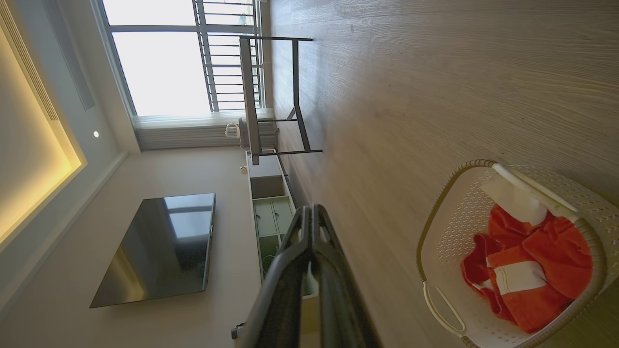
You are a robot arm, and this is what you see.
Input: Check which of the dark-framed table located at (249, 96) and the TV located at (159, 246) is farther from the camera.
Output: the TV
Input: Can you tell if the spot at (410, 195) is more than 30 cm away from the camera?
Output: yes
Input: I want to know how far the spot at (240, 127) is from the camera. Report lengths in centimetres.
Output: 323.1 cm
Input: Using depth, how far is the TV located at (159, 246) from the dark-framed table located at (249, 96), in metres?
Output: 1.410 m
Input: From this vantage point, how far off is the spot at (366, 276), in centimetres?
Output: 113.5 cm
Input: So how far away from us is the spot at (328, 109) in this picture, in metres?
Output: 1.426 m
